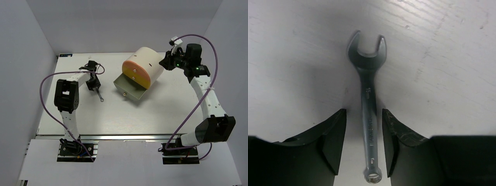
the small flat silver wrench at (368,112) lateral position vs fingertips: Right by 0.005 meters.
